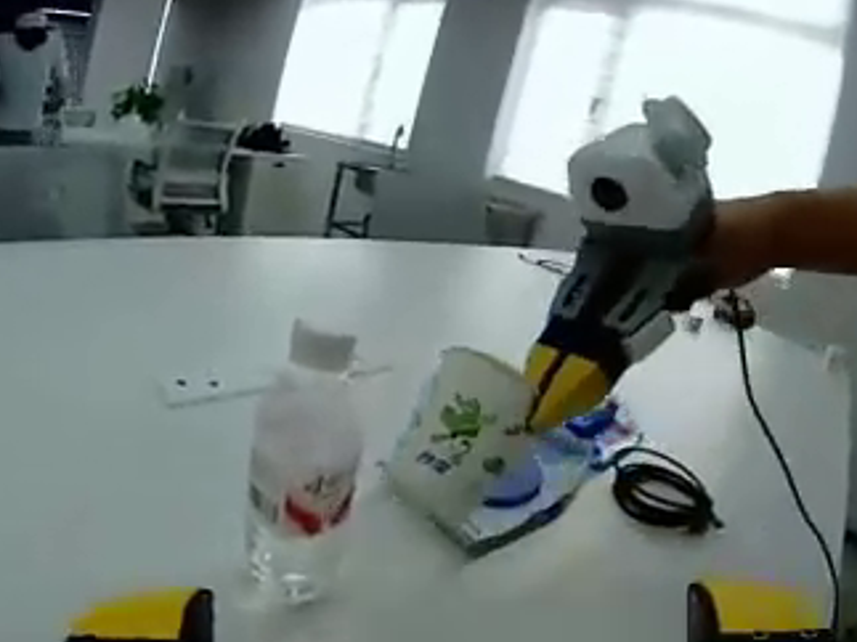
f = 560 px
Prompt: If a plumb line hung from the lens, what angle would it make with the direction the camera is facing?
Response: approx. 72 degrees

